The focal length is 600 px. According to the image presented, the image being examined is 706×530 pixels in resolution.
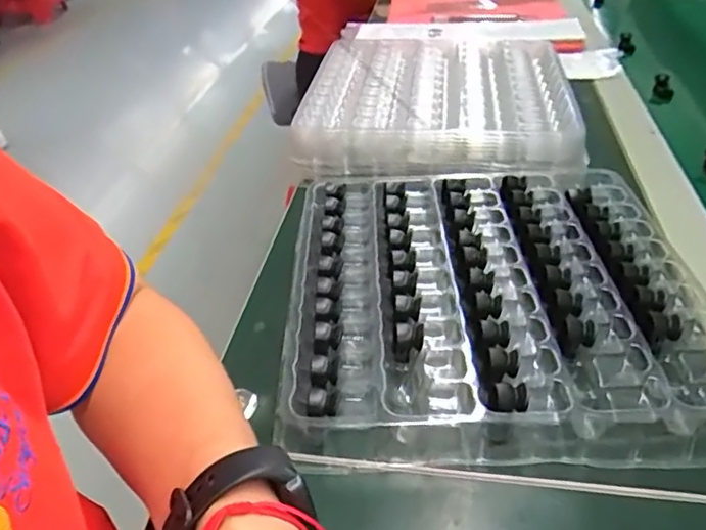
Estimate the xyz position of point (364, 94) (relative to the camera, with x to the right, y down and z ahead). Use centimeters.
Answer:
(1.1, -16.9, 59.4)

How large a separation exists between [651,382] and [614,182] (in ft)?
0.66

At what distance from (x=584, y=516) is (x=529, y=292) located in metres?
0.13

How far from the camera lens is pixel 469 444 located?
1.053 feet

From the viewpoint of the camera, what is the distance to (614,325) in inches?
13.99

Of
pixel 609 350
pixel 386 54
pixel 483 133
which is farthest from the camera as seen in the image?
pixel 386 54

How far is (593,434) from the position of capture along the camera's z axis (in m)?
0.32

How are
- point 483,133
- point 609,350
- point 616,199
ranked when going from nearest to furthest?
point 609,350 → point 616,199 → point 483,133

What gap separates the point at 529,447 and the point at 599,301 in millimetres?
112

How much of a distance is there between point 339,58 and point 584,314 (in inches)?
16.69

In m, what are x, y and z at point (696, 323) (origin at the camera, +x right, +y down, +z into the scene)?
(0.203, 0.035, 0.357)

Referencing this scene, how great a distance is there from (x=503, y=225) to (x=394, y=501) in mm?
211

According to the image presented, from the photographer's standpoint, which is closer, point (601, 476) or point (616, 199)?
point (601, 476)

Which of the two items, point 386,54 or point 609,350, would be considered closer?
point 609,350

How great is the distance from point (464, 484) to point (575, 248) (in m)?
0.19

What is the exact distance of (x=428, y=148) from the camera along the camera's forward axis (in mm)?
514

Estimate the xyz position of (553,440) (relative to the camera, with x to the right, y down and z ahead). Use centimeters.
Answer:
(10.7, 9.3, 32.0)

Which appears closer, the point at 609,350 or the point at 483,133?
the point at 609,350

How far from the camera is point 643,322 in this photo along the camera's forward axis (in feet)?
1.16

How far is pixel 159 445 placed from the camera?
0.898ft

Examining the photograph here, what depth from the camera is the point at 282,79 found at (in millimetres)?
1395

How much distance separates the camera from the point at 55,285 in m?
0.25

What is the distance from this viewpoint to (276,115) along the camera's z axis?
4.695 feet
